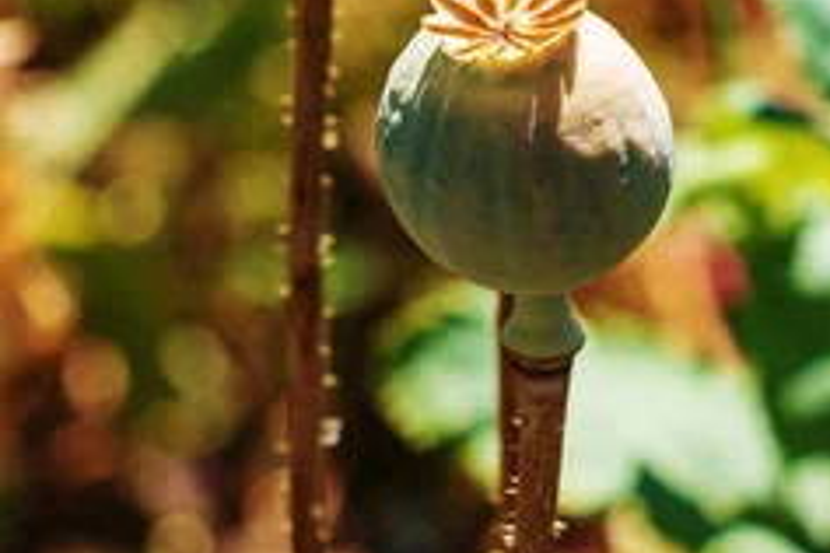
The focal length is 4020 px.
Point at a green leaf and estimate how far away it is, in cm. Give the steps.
Location: (607, 421)
Opposite edges: (383, 351), (775, 470)
Size in pixels = √((775 − 383)² + (470 − 351)²) = 410 px
Real size ≈ 8.2 cm
Distance = focal length × real size ÷ size in pixels = 4020 × 8.2 ÷ 410 = 80.4 cm
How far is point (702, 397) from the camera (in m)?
0.830
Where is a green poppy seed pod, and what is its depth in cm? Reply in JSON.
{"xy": [523, 138], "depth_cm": 49.2}
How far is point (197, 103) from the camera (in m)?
1.067
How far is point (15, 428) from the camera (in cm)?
107.9
